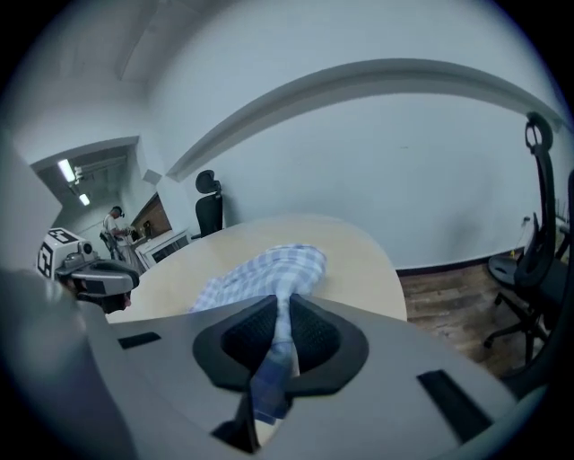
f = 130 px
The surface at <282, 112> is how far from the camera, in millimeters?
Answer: Approx. 780 millimeters.
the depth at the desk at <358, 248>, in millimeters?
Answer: Approx. 308 millimeters.
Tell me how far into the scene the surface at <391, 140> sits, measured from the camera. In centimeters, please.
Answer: Approx. 61.2 centimeters.
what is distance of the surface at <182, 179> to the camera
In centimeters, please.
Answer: Approx. 143.2 centimeters.
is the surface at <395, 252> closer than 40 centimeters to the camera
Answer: No.
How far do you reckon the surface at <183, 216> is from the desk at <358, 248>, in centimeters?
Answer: Approx. 195.0 centimeters.
